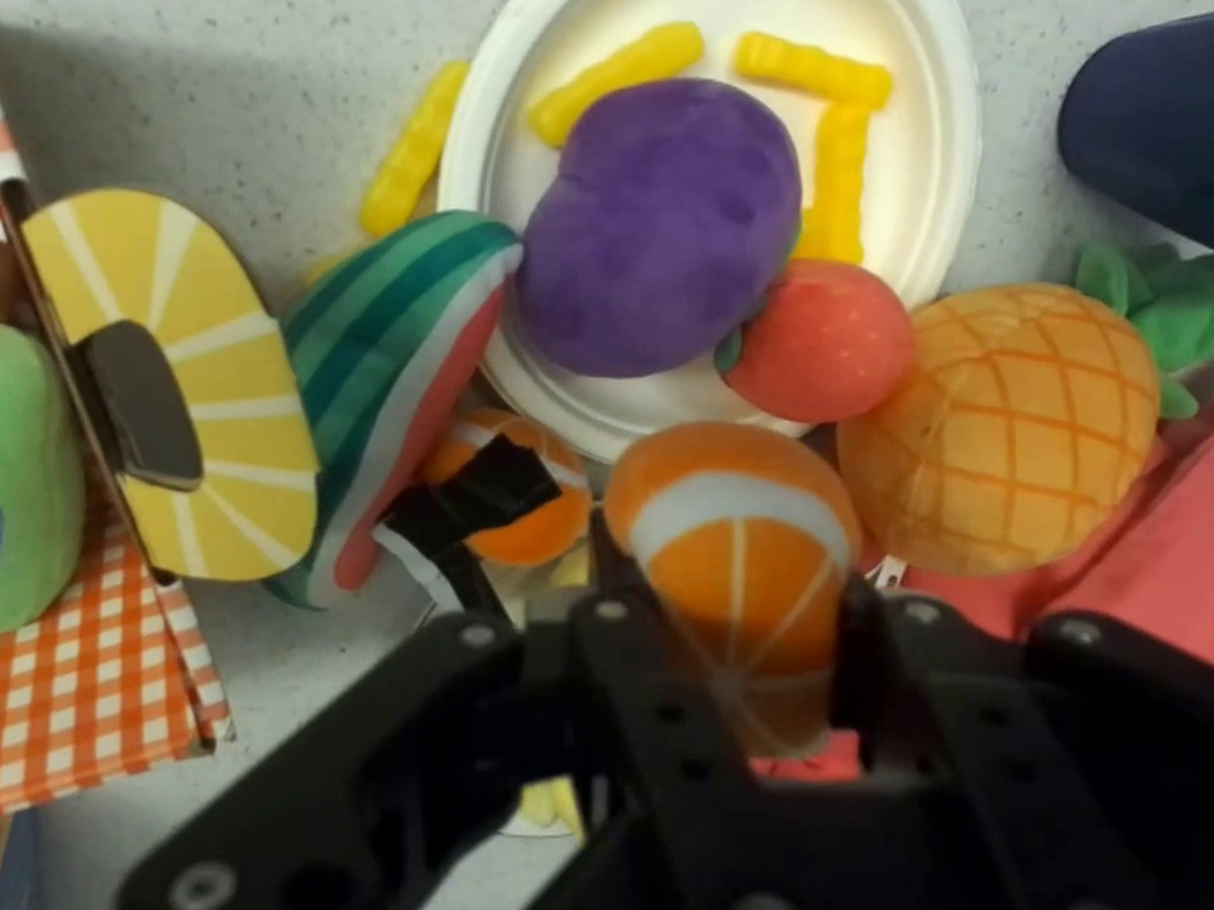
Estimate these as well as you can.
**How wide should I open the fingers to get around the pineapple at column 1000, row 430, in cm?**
approximately 7.2 centimetres

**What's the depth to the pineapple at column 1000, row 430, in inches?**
approximately 10.3 inches

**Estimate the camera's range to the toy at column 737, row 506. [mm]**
approximately 145 millimetres

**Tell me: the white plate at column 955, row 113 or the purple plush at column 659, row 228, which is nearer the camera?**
the purple plush

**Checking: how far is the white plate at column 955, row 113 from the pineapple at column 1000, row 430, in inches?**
approximately 4.1 inches

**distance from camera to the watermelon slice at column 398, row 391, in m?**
approximately 0.231 metres

